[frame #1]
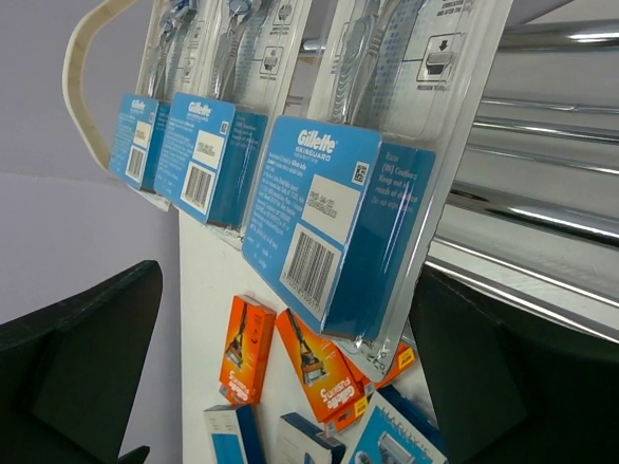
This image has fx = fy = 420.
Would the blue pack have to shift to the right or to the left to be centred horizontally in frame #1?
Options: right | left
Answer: right
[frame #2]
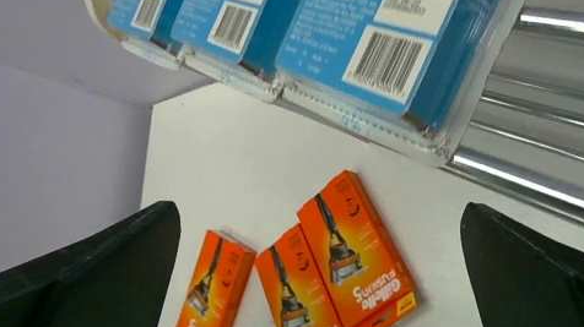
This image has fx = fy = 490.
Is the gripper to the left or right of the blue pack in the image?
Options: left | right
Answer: left
